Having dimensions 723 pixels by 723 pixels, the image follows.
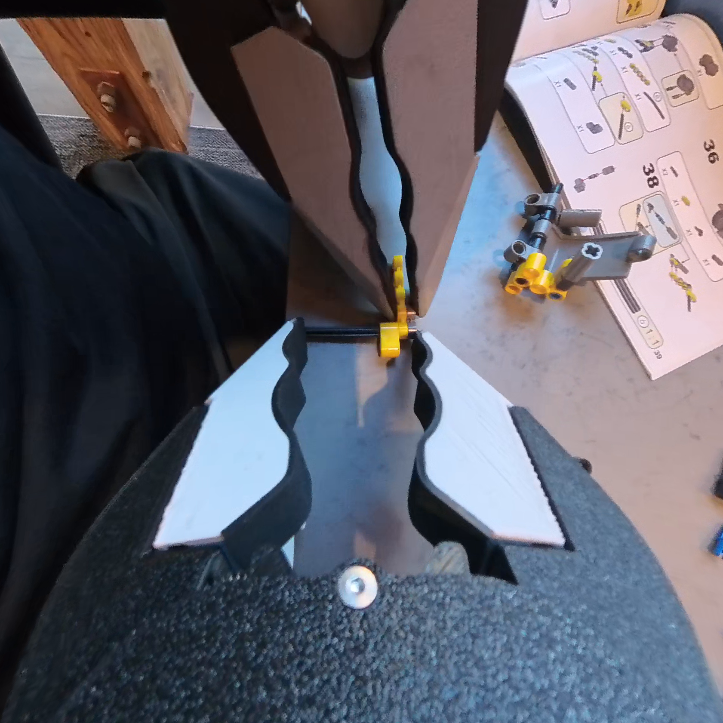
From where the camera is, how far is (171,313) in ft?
0.65

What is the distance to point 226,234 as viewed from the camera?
265mm

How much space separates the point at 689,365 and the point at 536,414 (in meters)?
0.09

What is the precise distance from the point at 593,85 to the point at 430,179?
144mm

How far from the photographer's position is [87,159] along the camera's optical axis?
0.88 meters

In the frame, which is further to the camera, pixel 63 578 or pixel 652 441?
pixel 652 441

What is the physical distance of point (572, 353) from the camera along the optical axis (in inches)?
6.51

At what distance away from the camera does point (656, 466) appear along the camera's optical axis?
0.519ft

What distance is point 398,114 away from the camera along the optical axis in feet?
0.33

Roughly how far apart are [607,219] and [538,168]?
0.144 feet

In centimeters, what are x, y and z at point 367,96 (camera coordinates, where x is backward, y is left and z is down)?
(-18.0, -0.3, -13.6)

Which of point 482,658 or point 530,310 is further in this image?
point 530,310

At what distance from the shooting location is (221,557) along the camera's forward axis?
59 mm

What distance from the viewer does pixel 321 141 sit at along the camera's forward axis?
106 mm

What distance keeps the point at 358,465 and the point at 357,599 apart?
9.3cm

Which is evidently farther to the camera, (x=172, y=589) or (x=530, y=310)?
(x=530, y=310)

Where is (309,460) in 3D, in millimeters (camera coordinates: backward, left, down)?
(-143, 22, 41)

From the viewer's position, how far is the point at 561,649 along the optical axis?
0.04 m

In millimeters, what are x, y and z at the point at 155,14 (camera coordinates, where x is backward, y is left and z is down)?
(-222, 130, -219)

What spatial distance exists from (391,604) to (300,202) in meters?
0.11
